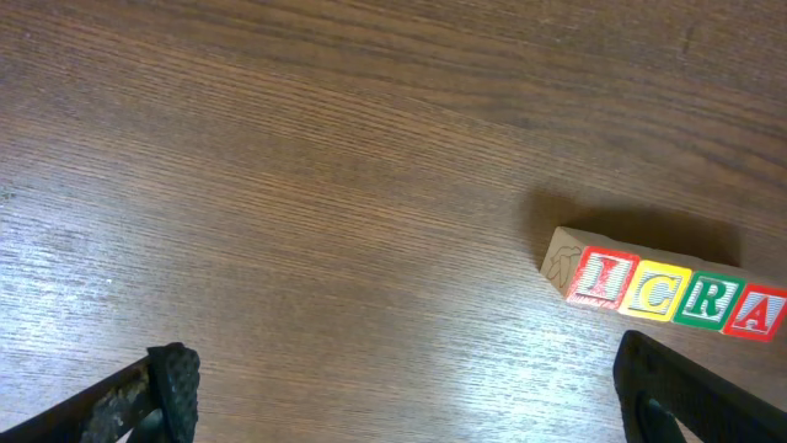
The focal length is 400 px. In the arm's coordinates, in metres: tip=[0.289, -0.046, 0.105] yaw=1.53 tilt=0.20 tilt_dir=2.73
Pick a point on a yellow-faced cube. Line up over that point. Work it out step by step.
Yellow-faced cube: pixel (659, 282)
Spot straight below the gripper: (375, 227)
Gap right in the image ~ 0.140 m
Gap up in the image ~ -0.021 m
Image right, in the arm's axes = (cos(yaw), sin(yaw)) = (cos(1.53), sin(1.53)) = (0.041, 0.999)
Image up, in the arm's axes = (-sin(yaw), cos(yaw)) = (-0.999, 0.041)
Move = gap right * image right + gap up * image up = 0.140 * (0.041, 0.999) + (-0.021) * (-0.999, 0.041) = (0.027, 0.139) m
Target = tip + move = (0.289, -0.046) + (0.027, 0.139) = (0.316, 0.093) m
Distance to move = sqrt(0.027**2 + 0.139**2) = 0.142 m
Lined up already (within 0.02 m)? 0.142 >= 0.02, so no
